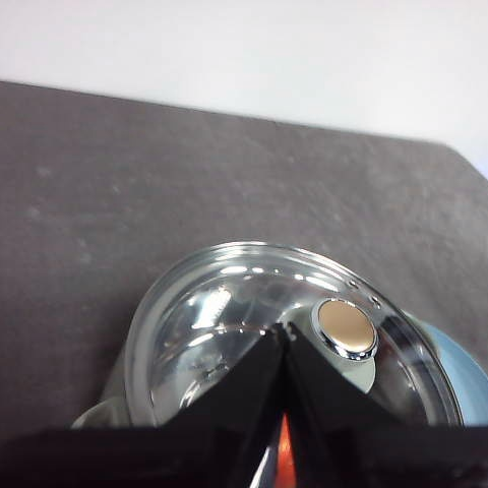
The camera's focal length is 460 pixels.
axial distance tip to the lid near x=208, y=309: 0.203 metres
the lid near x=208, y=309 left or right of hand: left
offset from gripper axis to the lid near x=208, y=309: left 0.057 metres / down 0.101 metres
